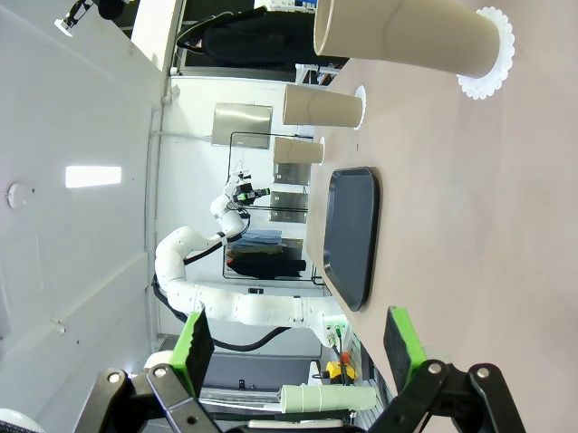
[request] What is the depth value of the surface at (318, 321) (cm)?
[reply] 106.3 cm from the camera.
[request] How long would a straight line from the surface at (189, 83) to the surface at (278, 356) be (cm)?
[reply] Somewhere around 407.2 cm.
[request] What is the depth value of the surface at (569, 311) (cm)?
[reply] That's 15.1 cm.
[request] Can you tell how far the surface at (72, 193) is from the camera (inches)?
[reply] Approximately 88.2 in.
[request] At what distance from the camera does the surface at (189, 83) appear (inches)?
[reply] Looks like 163.5 in.
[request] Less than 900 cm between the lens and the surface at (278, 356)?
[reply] Yep
